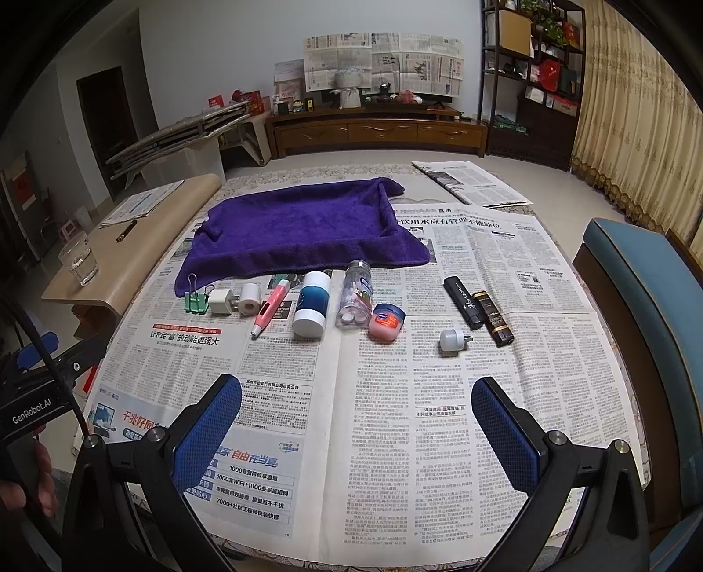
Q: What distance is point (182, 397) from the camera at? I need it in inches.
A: 9.9
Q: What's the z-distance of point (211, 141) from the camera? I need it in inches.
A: 52.1
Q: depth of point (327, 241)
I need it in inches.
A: 14.2
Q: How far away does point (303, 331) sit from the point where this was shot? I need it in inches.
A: 11.6
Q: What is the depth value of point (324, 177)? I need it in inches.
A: 24.4
